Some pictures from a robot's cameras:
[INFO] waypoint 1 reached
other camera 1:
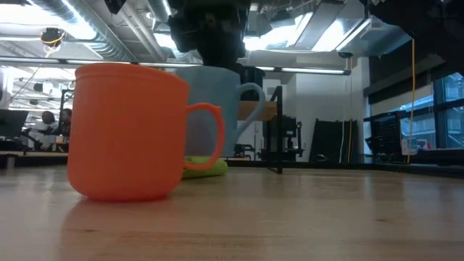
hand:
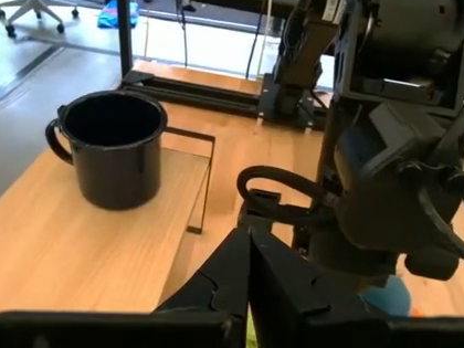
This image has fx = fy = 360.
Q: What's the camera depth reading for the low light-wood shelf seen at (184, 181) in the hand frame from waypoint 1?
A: ~42 centimetres
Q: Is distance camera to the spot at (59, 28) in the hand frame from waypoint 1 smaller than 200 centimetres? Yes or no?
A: no
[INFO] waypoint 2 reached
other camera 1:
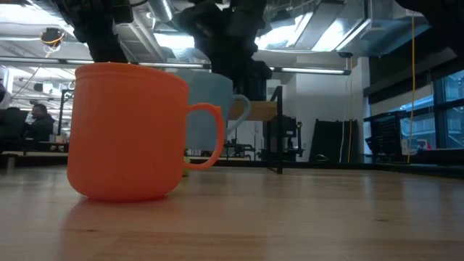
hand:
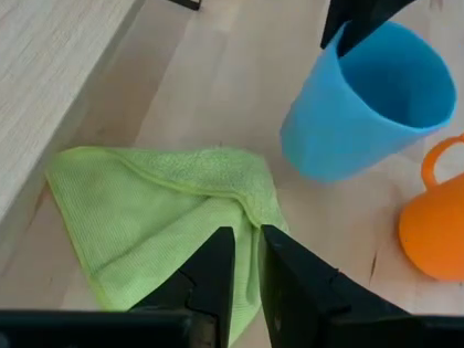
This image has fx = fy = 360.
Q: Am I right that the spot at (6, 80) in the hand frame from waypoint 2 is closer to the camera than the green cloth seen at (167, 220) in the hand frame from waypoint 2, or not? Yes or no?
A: yes
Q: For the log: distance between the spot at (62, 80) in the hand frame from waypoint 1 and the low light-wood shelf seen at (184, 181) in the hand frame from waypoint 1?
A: ~236 centimetres
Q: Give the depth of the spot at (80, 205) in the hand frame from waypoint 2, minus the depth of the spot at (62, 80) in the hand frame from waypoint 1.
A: -212 centimetres
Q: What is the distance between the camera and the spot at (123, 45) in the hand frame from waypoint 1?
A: ~227 centimetres
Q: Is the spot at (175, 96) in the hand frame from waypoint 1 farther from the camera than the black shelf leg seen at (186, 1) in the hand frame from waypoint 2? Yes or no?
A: yes
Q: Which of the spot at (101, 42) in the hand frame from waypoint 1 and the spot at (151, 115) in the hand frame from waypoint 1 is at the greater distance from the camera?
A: the spot at (101, 42) in the hand frame from waypoint 1
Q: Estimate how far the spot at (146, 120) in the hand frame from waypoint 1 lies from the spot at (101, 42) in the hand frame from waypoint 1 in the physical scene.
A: ~290 centimetres
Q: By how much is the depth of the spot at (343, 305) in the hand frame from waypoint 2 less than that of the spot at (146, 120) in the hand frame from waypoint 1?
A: 33 centimetres
